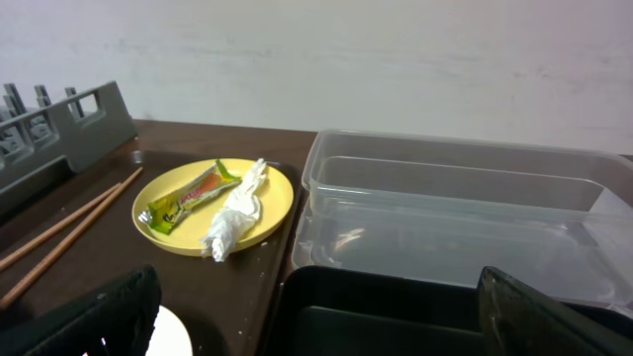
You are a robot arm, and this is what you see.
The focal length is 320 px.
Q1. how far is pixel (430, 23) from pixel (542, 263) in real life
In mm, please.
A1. 375 millimeters

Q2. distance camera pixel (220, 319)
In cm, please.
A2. 26.6 centimeters

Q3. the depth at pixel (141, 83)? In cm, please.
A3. 60.2 centimeters

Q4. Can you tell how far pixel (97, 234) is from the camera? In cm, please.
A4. 34.7 centimeters

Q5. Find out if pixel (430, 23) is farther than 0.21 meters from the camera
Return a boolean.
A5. True

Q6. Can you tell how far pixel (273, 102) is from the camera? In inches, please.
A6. 23.3 inches

